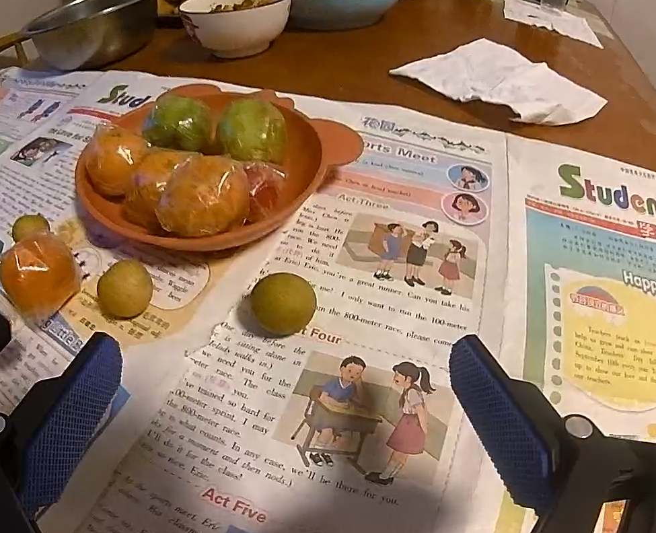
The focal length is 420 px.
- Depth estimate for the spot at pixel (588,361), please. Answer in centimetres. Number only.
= 15.9
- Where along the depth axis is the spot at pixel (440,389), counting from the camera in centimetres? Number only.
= 15.6
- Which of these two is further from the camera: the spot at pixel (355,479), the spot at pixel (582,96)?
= spot at pixel (582,96)
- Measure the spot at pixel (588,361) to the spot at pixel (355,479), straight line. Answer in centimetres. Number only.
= 11.6
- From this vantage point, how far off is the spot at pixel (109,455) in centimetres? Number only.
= 13.2
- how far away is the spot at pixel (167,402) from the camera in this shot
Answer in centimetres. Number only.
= 15.0
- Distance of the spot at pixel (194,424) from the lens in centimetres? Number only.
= 14.5
